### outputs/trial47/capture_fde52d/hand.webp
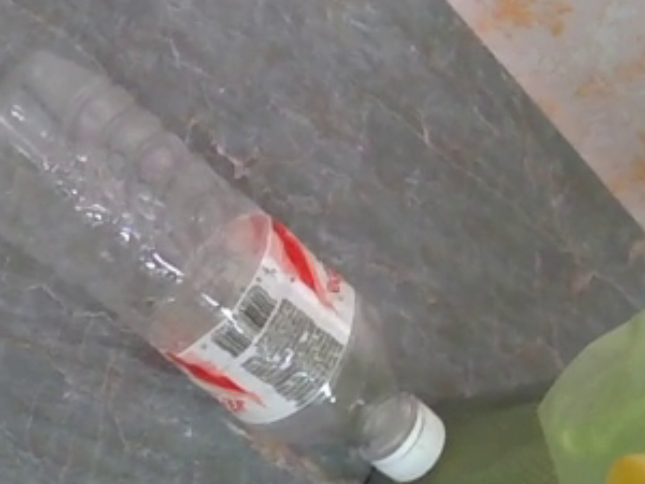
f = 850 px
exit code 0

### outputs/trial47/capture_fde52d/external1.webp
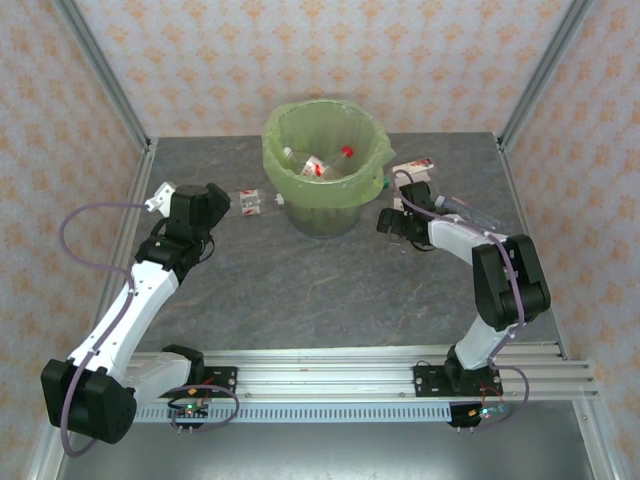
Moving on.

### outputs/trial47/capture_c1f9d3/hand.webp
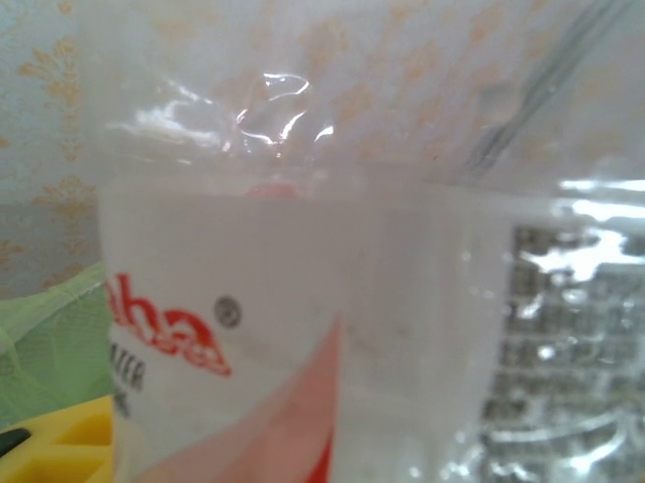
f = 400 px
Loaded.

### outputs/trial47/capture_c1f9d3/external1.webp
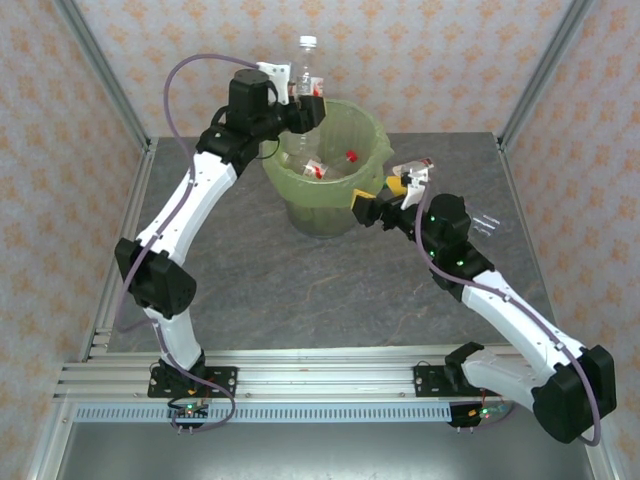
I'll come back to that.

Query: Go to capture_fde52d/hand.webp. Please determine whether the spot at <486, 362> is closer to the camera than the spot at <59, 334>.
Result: no
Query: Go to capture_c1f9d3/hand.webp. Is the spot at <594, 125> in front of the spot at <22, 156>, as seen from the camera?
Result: yes
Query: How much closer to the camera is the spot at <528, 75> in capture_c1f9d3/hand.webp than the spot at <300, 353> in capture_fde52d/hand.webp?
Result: 11.1 cm
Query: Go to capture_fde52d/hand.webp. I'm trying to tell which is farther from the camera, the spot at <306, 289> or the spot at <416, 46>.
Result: the spot at <416, 46>
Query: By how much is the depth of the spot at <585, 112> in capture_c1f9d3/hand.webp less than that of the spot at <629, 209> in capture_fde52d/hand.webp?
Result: 40.9 cm
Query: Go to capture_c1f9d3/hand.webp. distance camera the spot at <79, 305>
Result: 18.8 cm
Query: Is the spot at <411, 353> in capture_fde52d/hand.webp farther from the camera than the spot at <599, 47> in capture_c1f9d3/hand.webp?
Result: yes
